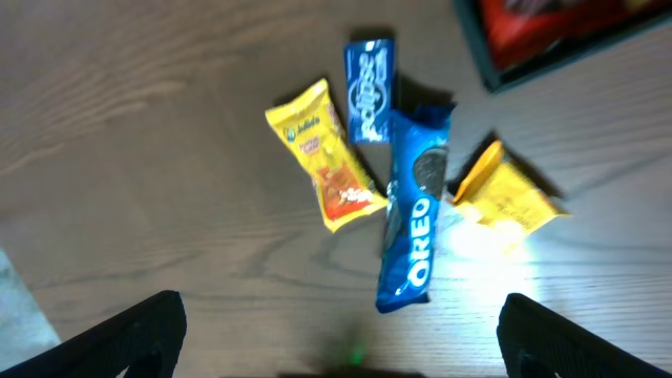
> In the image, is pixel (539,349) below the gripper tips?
yes
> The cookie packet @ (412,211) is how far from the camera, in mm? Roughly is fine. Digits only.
268
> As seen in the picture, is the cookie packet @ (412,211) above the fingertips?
yes
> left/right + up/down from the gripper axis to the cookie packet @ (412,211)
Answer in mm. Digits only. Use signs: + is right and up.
(+58, -61)
